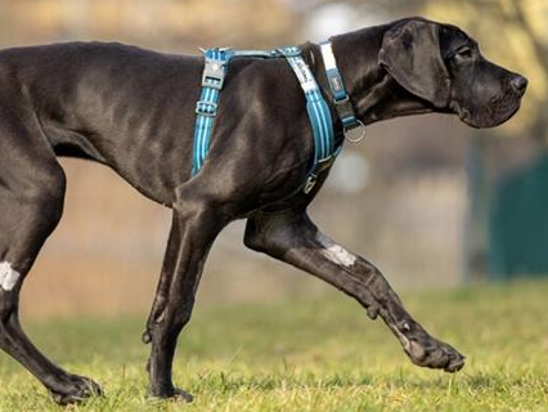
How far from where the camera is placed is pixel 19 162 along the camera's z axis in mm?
6369

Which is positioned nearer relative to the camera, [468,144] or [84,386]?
[84,386]

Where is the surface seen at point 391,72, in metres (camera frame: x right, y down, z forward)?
(0.48, -0.54, 6.55)

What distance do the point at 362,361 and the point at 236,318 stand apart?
4162 mm

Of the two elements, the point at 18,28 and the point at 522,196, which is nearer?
the point at 522,196

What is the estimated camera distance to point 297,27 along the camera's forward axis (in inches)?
876

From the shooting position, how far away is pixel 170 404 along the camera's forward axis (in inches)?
240

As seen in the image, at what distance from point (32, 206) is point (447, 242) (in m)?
20.3

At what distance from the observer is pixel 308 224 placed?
677 centimetres

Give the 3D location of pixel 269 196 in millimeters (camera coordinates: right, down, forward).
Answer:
(-18, -38, 6422)

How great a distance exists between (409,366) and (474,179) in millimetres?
17501

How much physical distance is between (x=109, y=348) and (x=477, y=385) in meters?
4.28

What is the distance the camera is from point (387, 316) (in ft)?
21.7

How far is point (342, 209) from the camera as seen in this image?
25691 mm

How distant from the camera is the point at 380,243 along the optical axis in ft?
83.8

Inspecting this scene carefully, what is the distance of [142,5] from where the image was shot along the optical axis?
26.0 m

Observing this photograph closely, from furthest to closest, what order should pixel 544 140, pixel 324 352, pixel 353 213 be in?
pixel 353 213 > pixel 544 140 > pixel 324 352

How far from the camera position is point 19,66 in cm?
652

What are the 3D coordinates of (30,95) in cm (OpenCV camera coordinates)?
(-98, -44, 649)

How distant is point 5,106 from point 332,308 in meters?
8.04

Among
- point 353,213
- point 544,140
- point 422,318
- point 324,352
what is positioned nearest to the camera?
point 324,352

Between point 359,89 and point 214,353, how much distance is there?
141 inches

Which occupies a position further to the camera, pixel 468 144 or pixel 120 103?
pixel 468 144
